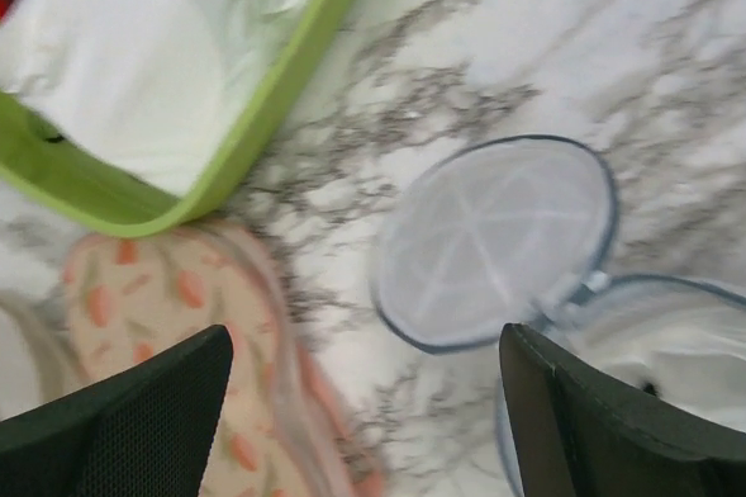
How far apart are the jaw tips and the white pouch at (131, 50) in metres? 0.308
